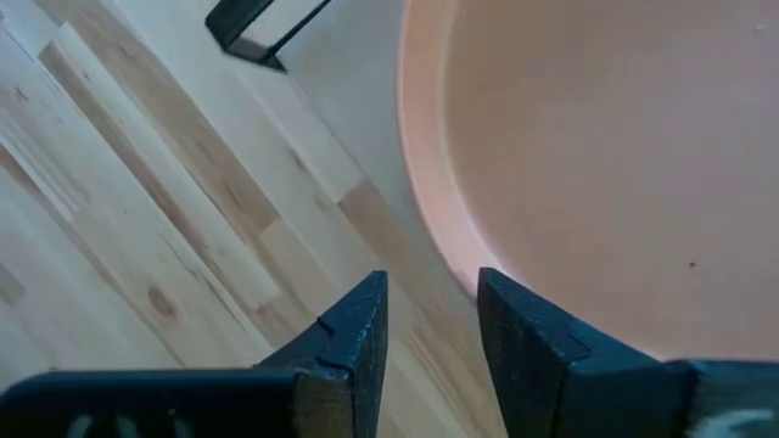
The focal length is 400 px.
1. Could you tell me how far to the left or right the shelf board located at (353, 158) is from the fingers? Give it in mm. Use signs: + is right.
-45
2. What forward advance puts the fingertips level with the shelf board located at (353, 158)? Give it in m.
0.205
